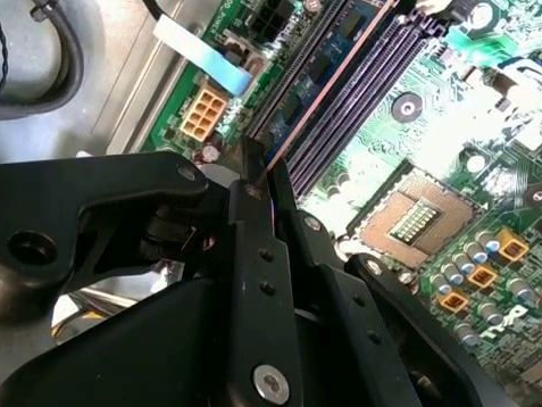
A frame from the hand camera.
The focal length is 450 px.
The ram near column 336, row 73 and point column 103, row 222 differ in depth, and the closer of them is point column 103, row 222.
The depth of point column 473, row 177 is 0.19 m.
The distance from the camera to point column 433, row 190 is 0.20 m.
From the lens, point column 132, row 300 is about 0.23 m away.
The depth at point column 448, row 226 is 0.20 m.
